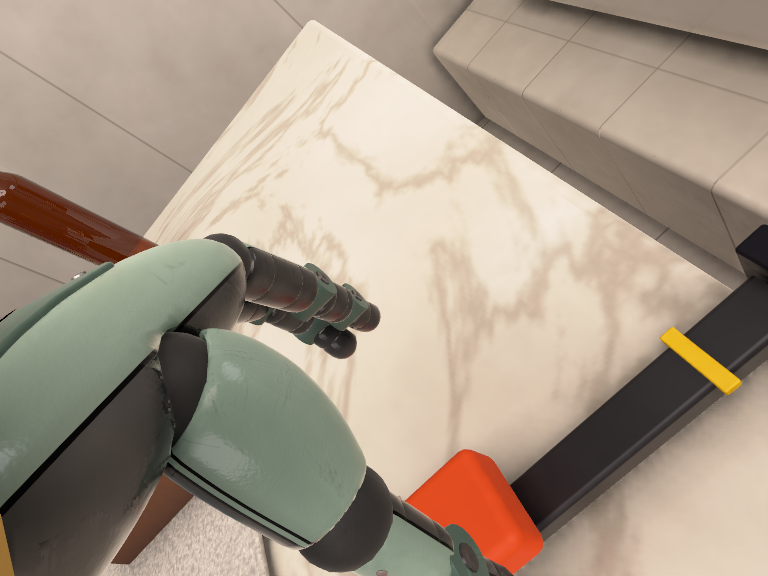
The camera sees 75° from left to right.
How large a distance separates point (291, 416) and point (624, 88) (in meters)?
1.259

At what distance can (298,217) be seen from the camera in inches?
22.35

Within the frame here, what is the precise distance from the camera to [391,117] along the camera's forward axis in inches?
20.67

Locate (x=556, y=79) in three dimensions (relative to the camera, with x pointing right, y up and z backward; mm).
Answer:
(438, 530, -1265)

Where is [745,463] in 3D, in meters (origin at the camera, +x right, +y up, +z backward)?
(0.153, -0.074, -0.211)

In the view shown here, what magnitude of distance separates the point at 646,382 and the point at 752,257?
0.224ft

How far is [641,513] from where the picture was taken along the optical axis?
228 mm

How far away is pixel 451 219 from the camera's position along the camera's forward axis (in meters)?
0.396

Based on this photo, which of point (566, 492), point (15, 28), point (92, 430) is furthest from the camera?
point (15, 28)

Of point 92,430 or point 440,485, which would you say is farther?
point 440,485

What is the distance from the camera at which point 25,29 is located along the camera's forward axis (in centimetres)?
133.1

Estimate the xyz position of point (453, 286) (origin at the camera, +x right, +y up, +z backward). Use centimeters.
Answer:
(5.1, 0.1, -36.4)

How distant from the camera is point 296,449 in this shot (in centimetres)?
7.7

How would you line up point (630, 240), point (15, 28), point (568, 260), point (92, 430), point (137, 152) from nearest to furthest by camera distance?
point (92, 430)
point (630, 240)
point (568, 260)
point (15, 28)
point (137, 152)

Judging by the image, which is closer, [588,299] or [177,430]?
[177,430]

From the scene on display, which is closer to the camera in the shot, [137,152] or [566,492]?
[566,492]

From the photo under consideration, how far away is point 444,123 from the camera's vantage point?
458mm

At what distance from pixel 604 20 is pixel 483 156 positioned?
1112 millimetres

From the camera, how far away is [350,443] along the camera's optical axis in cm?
8.6

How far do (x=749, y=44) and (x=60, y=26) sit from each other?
1.631m

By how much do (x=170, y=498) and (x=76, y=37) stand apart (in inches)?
57.05

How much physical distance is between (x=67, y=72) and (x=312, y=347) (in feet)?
4.745

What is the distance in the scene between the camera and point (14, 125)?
144.4cm
